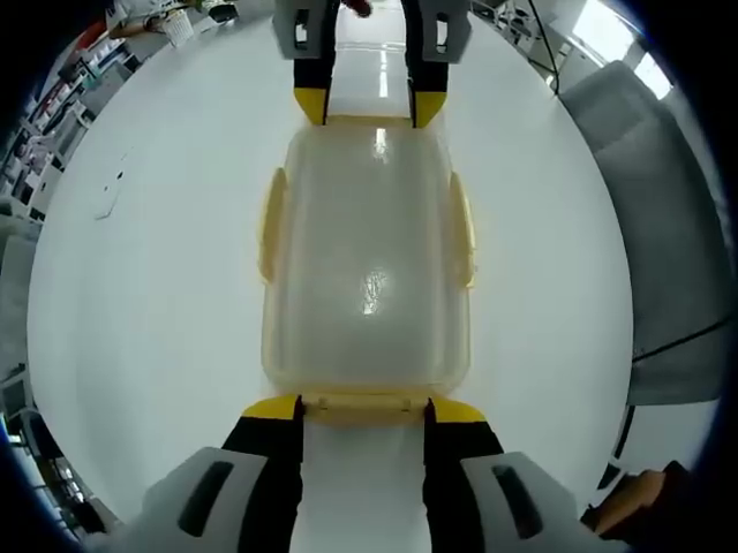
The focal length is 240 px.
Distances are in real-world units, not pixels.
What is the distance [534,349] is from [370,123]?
0.195 meters

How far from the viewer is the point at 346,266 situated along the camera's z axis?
13.3 cm

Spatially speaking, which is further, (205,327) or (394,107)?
(394,107)

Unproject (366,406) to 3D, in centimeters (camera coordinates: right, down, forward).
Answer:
(0.1, 5.6, 10.4)

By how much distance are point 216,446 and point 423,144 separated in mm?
252

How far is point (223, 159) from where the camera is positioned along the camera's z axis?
0.150 metres

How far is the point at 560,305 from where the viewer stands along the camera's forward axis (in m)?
0.130

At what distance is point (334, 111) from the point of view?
6.26 inches

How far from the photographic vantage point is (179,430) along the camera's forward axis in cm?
11.1

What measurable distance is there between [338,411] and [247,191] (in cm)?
14.6

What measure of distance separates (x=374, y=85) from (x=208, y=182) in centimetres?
16.7

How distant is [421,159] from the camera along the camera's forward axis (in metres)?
0.148

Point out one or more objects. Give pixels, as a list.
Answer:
- clear plastic food container [367, 248]
- white tabletop [150, 288]

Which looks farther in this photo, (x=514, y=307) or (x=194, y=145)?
(x=194, y=145)

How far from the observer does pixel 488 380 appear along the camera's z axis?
0.397ft

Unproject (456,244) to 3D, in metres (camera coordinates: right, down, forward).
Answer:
(0.053, -0.024, 0.135)

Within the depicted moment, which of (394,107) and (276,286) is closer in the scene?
(276,286)

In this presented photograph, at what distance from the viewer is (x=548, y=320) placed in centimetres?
12.8
